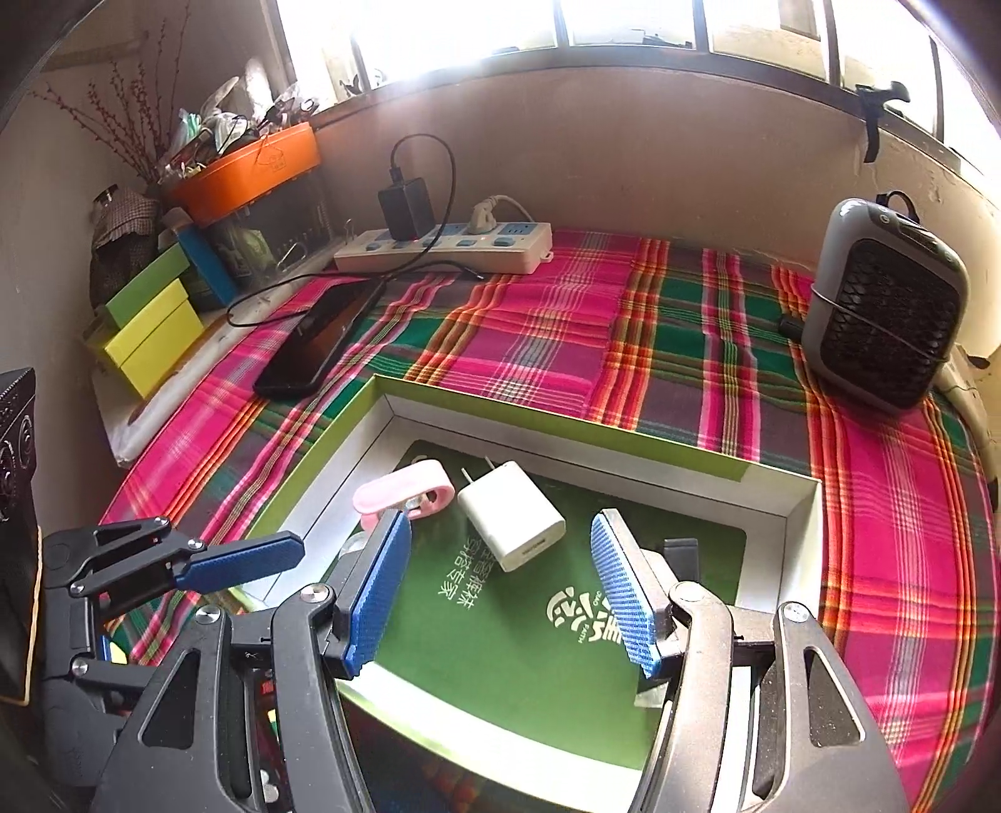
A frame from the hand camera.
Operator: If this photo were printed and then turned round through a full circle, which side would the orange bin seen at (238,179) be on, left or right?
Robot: left
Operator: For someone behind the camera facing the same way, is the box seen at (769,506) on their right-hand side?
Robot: yes
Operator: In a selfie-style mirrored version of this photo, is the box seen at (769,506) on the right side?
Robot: no
